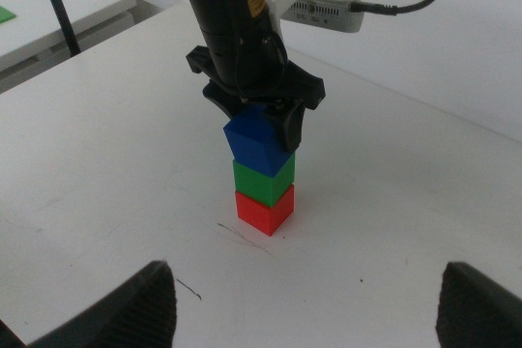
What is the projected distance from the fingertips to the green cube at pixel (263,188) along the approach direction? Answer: 13.3 inches
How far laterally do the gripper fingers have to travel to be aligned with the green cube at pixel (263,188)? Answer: left by 1.2 inches
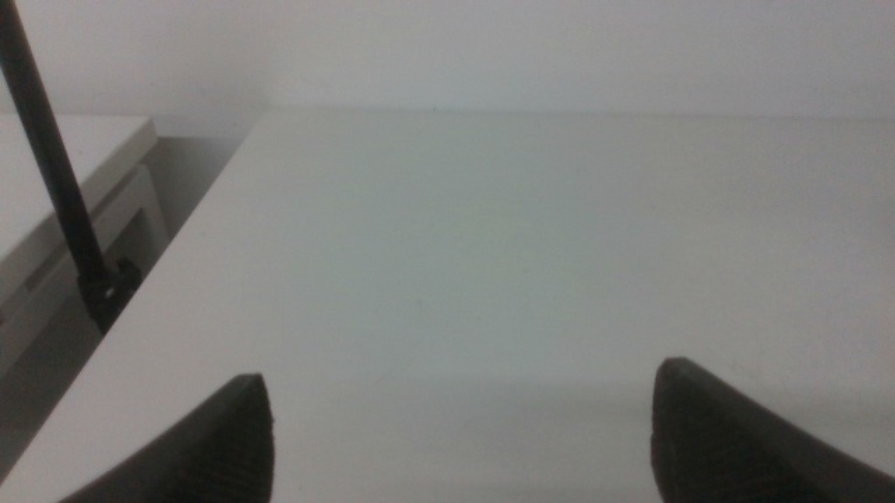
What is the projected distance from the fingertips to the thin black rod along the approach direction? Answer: 12.4 inches
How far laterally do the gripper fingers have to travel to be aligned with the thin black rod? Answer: left by 10.7 inches
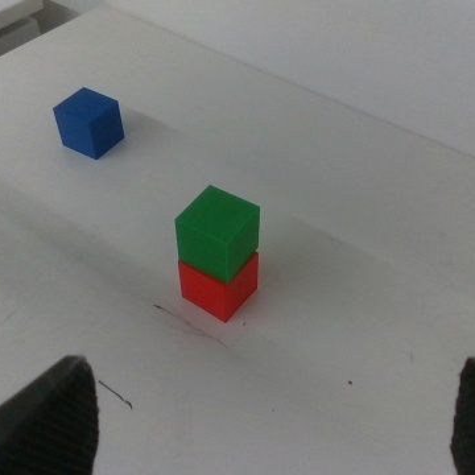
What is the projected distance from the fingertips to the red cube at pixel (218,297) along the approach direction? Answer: 14.2 inches
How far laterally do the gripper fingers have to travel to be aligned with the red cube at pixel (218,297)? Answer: left by 1.2 inches
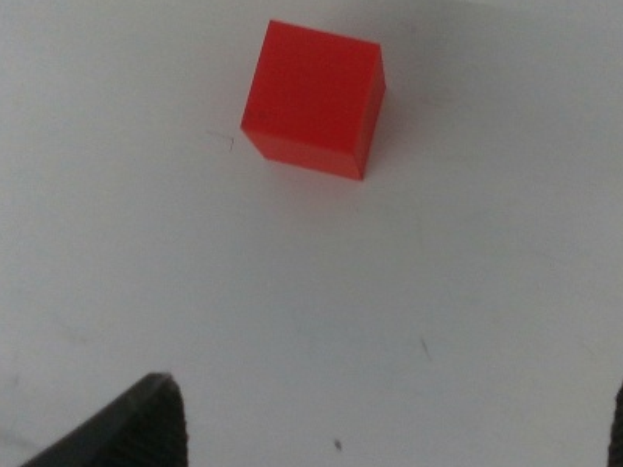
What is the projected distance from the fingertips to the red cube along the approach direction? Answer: 7.9 inches
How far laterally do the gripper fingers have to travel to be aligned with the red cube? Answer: left by 1.0 inches
